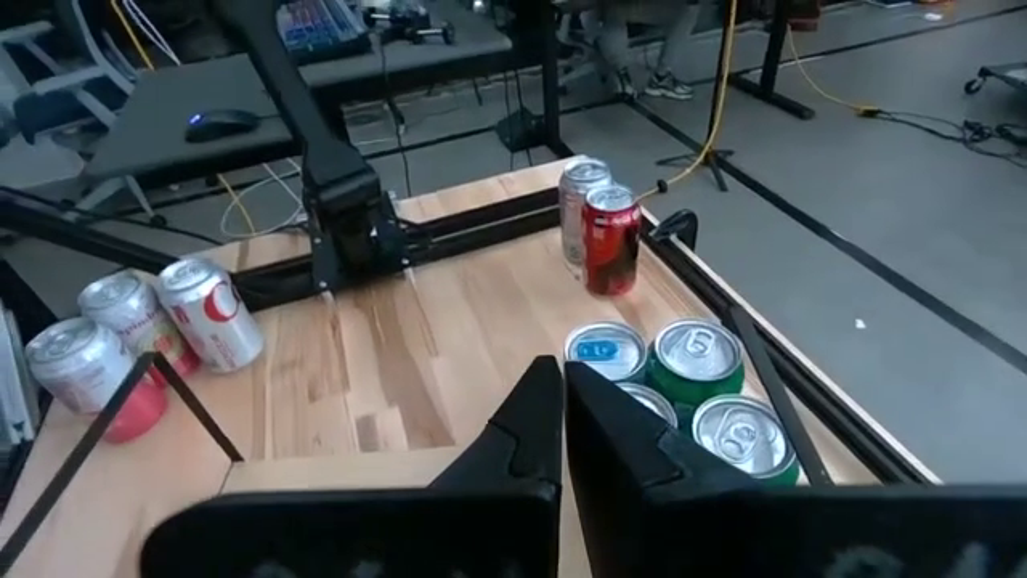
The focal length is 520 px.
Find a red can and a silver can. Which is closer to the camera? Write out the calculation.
Red can: pixel (612, 214), depth ~ 56.3 cm
Silver can: pixel (586, 175), depth ~ 62.1 cm
Comparison: 56.3 < 62.1
Closer to the camera: red can
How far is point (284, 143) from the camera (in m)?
0.949
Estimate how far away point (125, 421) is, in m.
0.506
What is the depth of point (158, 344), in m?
0.536
